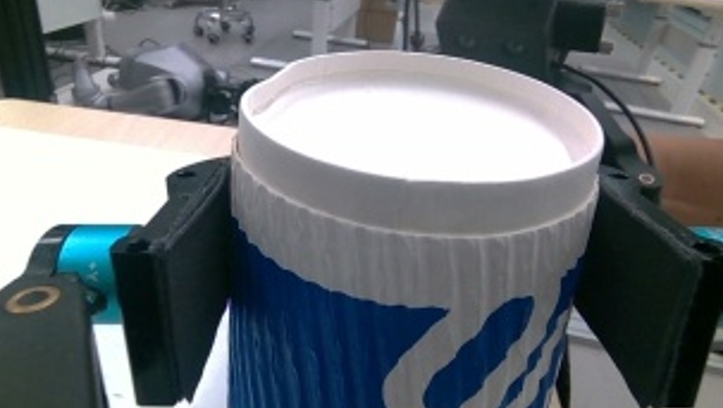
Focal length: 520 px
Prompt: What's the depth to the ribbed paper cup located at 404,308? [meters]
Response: 0.072 meters

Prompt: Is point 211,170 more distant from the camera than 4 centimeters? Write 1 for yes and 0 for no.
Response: 1

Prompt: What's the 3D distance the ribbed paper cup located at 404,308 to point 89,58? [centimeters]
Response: 282.9 centimeters

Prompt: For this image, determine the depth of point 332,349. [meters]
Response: 0.077 meters

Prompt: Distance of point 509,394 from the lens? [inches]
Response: 3.3 inches

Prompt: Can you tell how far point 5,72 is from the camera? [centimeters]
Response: 117.4 centimeters

